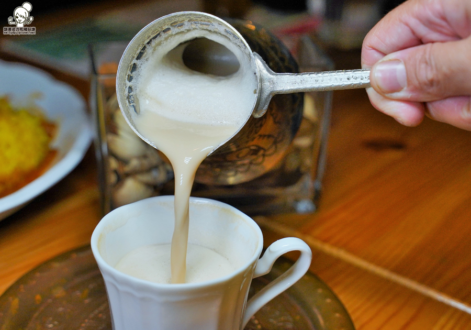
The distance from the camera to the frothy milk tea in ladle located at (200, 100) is 31.6 cm.
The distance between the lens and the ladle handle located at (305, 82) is 28.2 cm.
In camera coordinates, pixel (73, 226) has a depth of 38.1 cm.
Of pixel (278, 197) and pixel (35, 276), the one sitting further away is pixel (278, 197).
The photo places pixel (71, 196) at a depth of 41.0 cm.
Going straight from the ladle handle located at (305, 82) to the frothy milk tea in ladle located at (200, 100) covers 5.7 cm.
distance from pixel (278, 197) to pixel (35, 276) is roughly 15.5 cm
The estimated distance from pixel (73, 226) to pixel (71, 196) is 3.3 cm.
